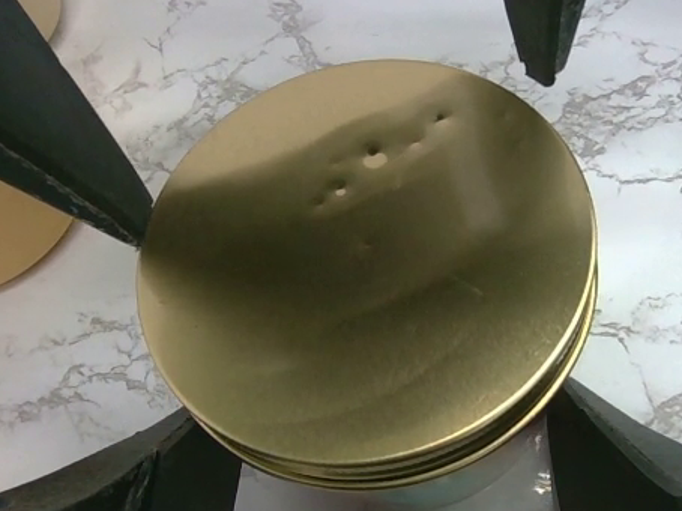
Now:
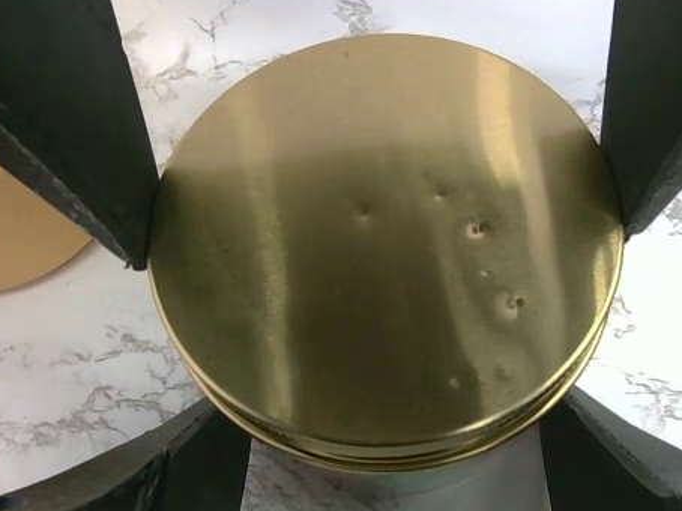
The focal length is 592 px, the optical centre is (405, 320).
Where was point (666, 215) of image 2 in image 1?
[579, 155]
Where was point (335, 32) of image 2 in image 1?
[269, 31]
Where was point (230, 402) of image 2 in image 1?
moved
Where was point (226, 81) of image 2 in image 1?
[174, 89]
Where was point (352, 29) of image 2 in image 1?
[284, 27]
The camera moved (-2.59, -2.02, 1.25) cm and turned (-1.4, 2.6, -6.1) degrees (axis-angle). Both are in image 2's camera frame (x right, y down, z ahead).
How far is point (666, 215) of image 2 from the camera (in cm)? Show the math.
In image 1: (579, 155)
Lens distortion: small
Corrected for the turn = (579, 155) rotated by (1.4, -2.6, 6.1) degrees = (568, 160)
Shift in x = 568 − 666 = -98 px
Pixels from centre = 568 − 405 = 163 px
Depth = (focal length × move right − pixels from centre × move ahead) ÷ shift = (592 × (-2.59) − 163 × 1.25) ÷ (-98) = (-1533.28 − 203.75) ÷ (-98) = -1737.03 ÷ (-98) = 17.7 cm
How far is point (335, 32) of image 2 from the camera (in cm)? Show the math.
In image 1: (269, 31)
Lens distortion: small
Corrected for the turn = (269, 31) rotated by (1.4, -2.6, 6.1) degrees = (272, -5)
Shift in x = 272 − 335 = -63 px
Pixels from centre = 272 − 405 = -133 px
Depth = (focal length × move right − pixels from centre × move ahead) ÷ shift = (592 × (-2.59) − (-133) × 1.25) ÷ (-63) = (-1533.28 − (-166.25)) ÷ (-63) = -1367.03 ÷ (-63) = 21.7 cm
